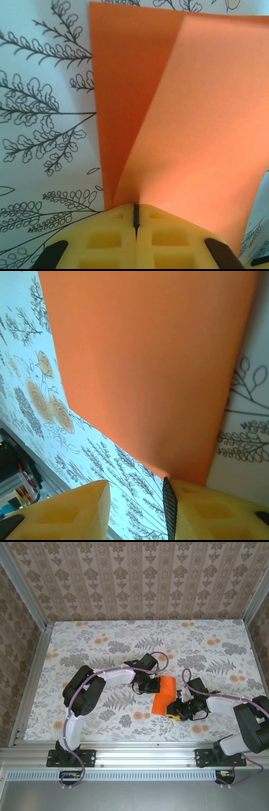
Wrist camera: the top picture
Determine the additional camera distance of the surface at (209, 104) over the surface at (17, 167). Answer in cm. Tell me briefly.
2.6 centimeters more distance.
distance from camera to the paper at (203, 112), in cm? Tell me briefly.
It's about 9.2 centimeters away.
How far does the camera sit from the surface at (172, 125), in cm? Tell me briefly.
Roughly 8.8 centimeters from the viewpoint.
